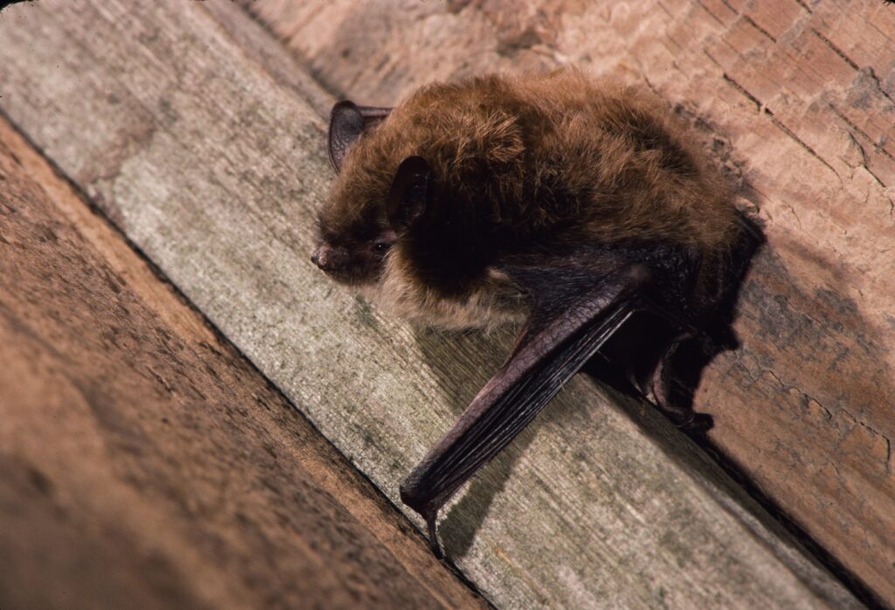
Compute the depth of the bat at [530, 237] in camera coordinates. approximately 11.0 centimetres
